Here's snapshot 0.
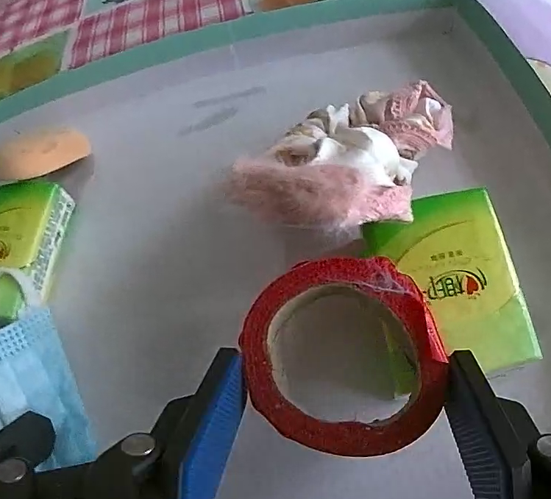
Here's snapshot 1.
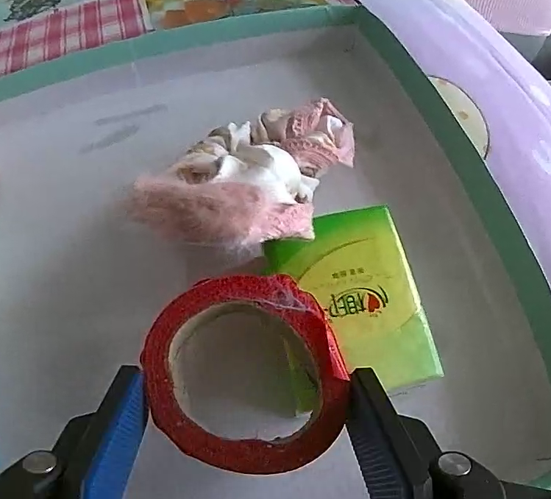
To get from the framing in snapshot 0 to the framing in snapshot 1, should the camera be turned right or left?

right

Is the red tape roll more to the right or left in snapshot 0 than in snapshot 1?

right

